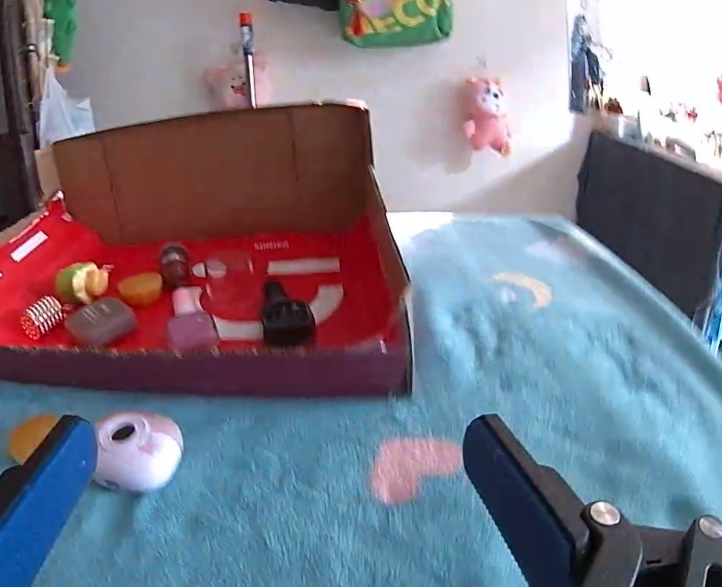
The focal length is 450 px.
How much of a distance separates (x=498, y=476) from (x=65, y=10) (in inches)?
49.85

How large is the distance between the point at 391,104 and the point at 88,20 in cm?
101.6

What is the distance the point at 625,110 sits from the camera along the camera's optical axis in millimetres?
1254

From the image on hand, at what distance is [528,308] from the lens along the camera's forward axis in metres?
0.336

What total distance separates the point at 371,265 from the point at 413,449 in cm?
18.2

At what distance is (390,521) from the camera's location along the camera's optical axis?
0.175 metres

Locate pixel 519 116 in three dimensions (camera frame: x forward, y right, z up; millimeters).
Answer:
(1306, 534, 560)

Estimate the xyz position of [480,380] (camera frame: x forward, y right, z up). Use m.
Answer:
(0.260, 0.073, -0.052)

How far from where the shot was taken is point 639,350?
28.2cm

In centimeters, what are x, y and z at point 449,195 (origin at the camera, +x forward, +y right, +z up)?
(140.6, 29.4, 31.3)

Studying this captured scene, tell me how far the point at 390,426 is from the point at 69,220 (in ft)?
1.390

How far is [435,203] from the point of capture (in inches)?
55.70

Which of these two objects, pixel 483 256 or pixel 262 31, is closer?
pixel 483 256

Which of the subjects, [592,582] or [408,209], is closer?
[592,582]

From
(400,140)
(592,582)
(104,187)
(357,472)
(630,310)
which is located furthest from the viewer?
(400,140)

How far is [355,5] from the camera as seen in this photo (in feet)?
3.256

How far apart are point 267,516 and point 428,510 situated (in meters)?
0.070

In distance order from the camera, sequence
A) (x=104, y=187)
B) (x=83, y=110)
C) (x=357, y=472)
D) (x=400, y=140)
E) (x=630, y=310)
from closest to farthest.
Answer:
(x=357, y=472), (x=630, y=310), (x=104, y=187), (x=83, y=110), (x=400, y=140)

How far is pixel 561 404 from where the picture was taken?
23.8 centimetres

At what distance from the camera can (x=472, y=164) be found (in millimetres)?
1364

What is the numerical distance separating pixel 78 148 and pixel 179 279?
8.80 inches

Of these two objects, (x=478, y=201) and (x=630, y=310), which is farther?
(x=478, y=201)

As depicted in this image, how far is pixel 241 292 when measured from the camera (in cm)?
35.5
